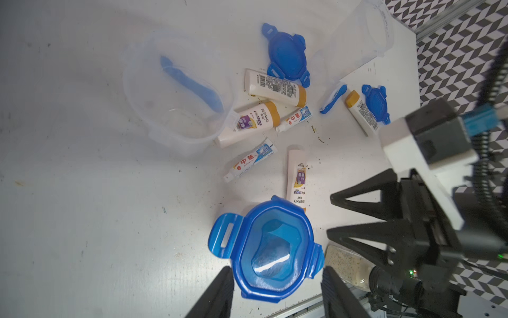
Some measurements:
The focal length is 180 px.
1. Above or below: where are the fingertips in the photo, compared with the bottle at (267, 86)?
below
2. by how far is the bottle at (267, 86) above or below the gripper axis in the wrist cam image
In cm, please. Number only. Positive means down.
-7.0
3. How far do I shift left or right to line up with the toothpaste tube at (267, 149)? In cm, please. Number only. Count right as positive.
-0.4
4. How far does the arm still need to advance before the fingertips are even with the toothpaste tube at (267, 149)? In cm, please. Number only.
23.8
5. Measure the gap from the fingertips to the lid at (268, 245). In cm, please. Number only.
7.2
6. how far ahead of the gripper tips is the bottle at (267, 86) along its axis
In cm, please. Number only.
27.7
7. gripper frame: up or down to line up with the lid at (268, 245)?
down
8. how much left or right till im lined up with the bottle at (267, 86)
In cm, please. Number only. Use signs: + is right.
-0.4
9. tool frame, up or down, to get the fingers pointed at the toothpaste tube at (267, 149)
down
